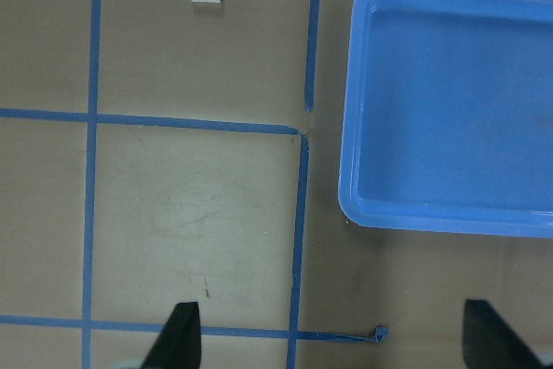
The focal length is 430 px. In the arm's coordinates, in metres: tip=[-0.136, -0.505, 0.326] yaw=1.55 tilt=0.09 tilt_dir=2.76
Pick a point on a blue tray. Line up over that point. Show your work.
Blue tray: at (470, 92)
Where the gripper would land: (304, 192)
Offset right in the image ≈ 0.190 m
Offset up in the image ≈ 0.109 m
Image right, in the arm's axes = (cos(yaw), sin(yaw)) = (cos(1.55), sin(1.55)) = (0.021, 1.000)
Image up, in the arm's axes = (-sin(yaw), cos(yaw)) = (-1.000, 0.021)
Move = offset right · image right + offset up · image up = 0.190 · (0.021, 1.000) + 0.109 · (-1.000, 0.021) = (-0.105, 0.192) m
Goal = tip + move = (-0.136, -0.505) + (-0.105, 0.192) = (-0.241, -0.313) m
Distance to move = √((-0.105)² + 0.192²) = 0.219 m
Lined up to begin with (within 0.02 m)? 0.219 ≥ 0.02, so no
